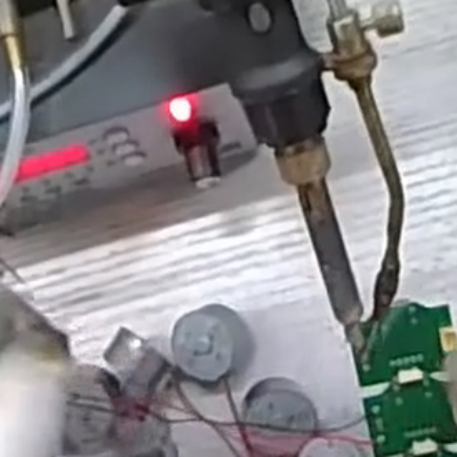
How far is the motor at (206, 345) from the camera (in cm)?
37.1
